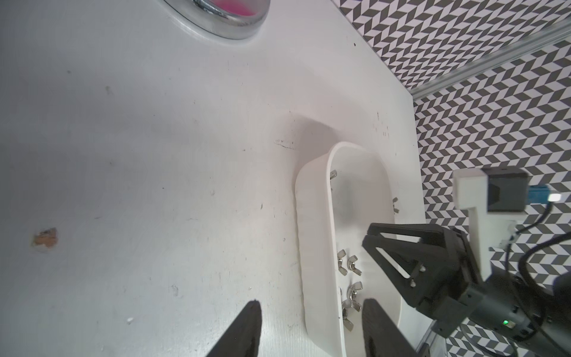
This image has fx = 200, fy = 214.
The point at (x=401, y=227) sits 0.24 m from the camera.
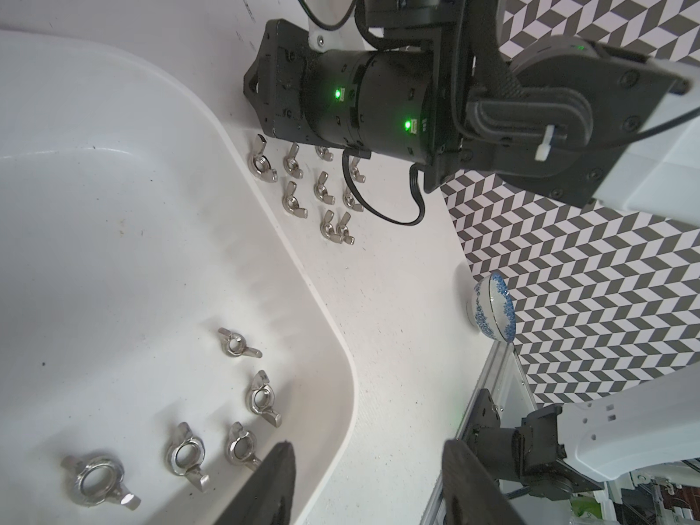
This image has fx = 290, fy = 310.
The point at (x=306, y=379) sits 0.23 m from the camera.
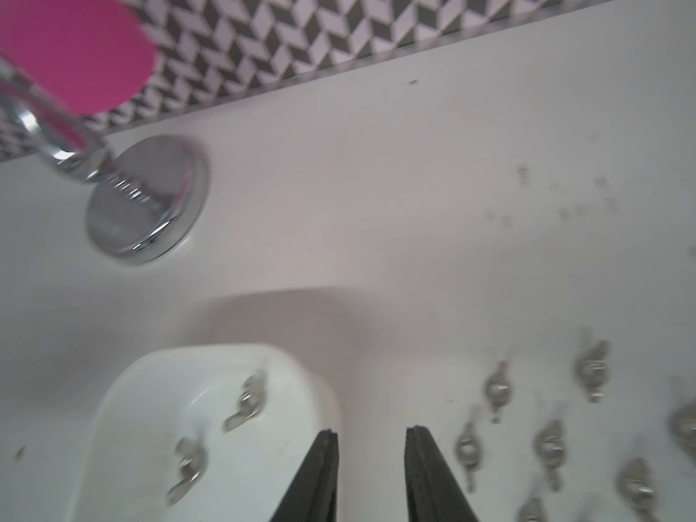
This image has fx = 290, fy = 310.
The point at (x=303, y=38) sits 0.32 m from the camera.
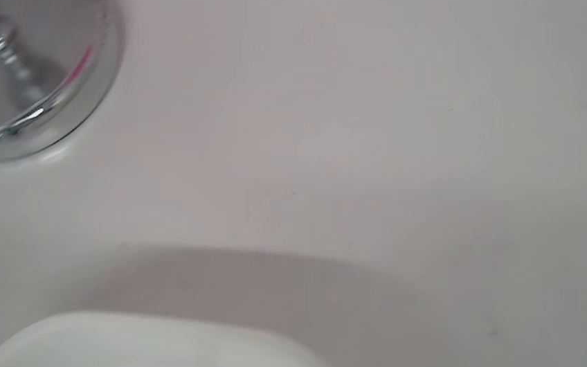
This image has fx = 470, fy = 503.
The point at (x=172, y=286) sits 0.22 m from the camera.
